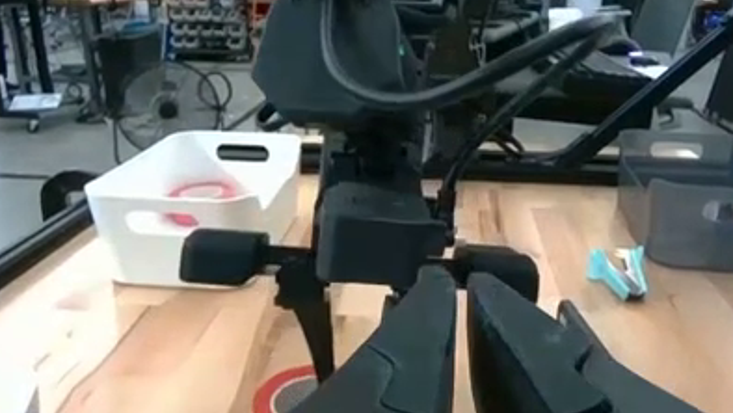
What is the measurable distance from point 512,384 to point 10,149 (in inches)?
126.12

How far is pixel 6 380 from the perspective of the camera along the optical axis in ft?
0.921

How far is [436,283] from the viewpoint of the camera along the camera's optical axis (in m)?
0.101

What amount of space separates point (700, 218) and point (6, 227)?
2258 mm

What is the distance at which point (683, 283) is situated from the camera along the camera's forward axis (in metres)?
0.467

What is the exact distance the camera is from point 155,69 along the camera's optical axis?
3.136 meters

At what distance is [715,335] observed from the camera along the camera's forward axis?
0.406 meters

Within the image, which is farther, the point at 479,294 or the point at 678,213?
the point at 678,213

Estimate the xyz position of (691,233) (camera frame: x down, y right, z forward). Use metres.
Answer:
(0.022, 0.267, 0.476)

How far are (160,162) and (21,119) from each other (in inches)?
123.17

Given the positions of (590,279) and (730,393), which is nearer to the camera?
(730,393)

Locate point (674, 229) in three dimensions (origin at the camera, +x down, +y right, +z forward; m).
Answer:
(0.019, 0.254, 0.479)

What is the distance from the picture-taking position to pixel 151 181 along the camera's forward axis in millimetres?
510

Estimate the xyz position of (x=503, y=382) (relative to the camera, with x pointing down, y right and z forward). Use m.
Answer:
(0.023, 0.018, 0.079)

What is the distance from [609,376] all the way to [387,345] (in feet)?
0.087

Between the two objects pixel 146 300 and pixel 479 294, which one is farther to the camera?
pixel 146 300

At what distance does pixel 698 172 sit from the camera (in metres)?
0.592

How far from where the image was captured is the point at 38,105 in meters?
3.247

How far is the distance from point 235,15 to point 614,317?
12.059 feet

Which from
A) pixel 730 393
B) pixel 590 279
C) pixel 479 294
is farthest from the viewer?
pixel 590 279

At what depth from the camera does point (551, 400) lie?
0.206 ft

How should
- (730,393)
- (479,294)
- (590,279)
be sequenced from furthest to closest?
(590,279), (730,393), (479,294)

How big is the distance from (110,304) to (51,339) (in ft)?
0.130
